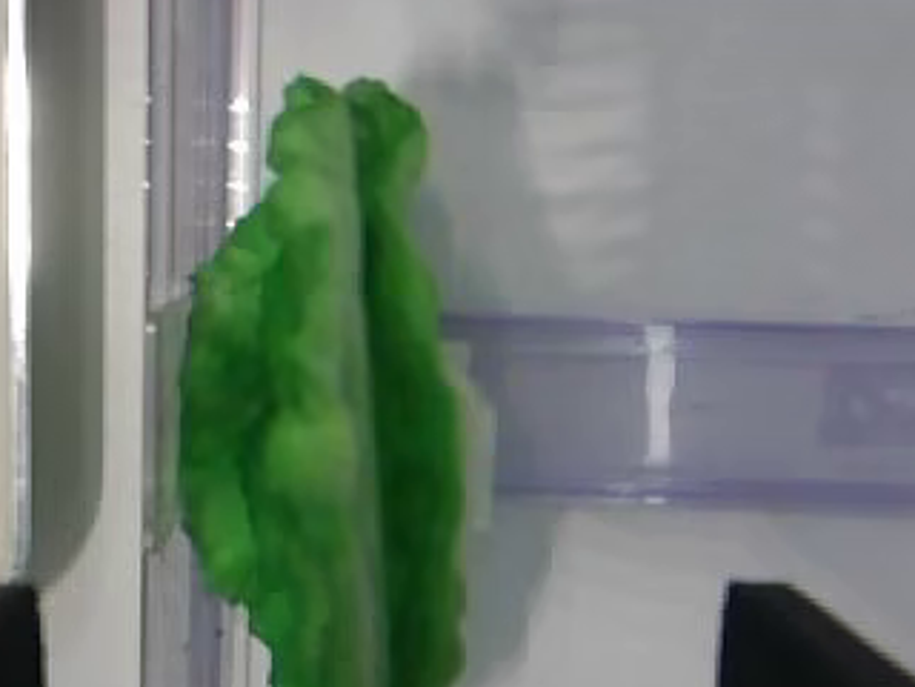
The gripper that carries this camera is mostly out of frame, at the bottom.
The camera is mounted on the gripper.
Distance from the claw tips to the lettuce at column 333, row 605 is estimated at 0.008 metres.
